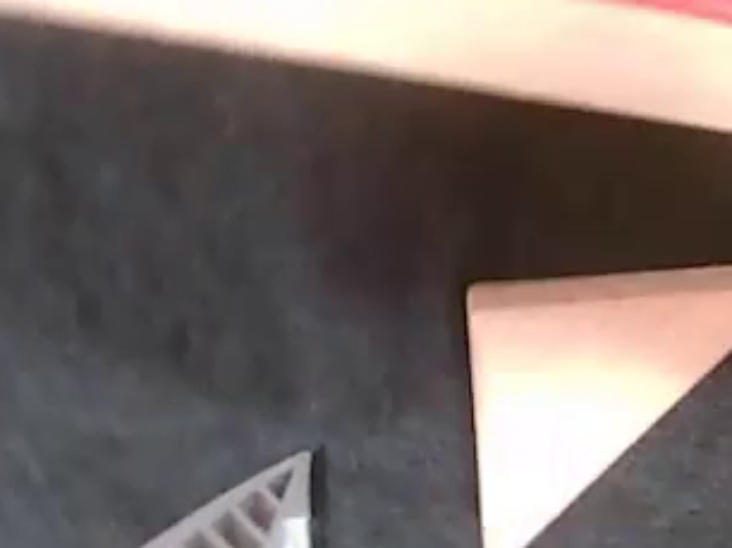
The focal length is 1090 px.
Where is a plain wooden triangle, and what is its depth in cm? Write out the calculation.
Location: (587, 372)
Endpoints: (507, 282), (646, 430)
Size in pixels = √((646 - 507)² + (430 - 282)²) = 203 px
Real size ≈ 2.5 cm
Depth = focal length · real size / size in pixels = 1090 · 2.5 / 203 = 13.4 cm
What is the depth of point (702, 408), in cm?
12.9
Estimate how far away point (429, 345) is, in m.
0.126
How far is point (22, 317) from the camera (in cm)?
12.5
